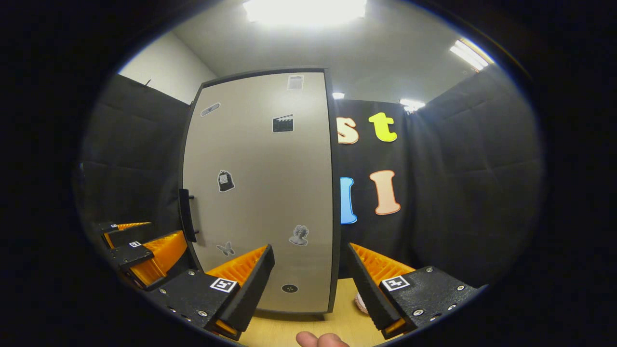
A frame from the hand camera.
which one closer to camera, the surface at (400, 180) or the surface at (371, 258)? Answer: surface at (371, 258)
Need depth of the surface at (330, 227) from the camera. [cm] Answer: 28.0
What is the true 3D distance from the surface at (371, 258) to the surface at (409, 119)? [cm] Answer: 92.2
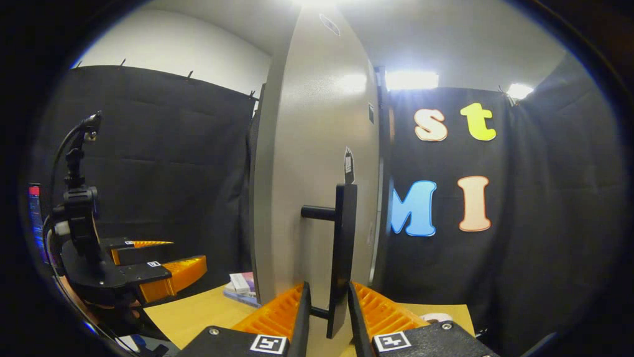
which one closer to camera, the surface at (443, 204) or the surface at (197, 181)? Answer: surface at (443, 204)
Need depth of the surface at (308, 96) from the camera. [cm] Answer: 15.1
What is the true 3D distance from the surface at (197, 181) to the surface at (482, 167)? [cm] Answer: 128.0
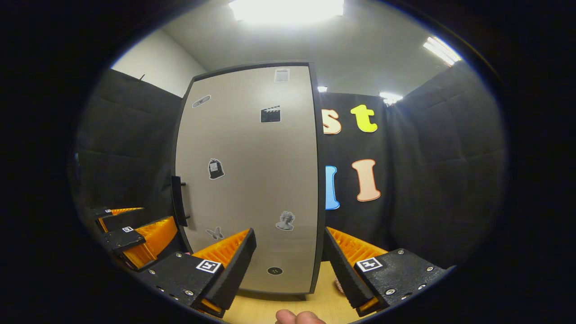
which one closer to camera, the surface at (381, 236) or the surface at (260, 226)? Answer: surface at (260, 226)
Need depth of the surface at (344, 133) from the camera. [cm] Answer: 84.6
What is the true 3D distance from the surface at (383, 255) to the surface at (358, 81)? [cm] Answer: 203.7
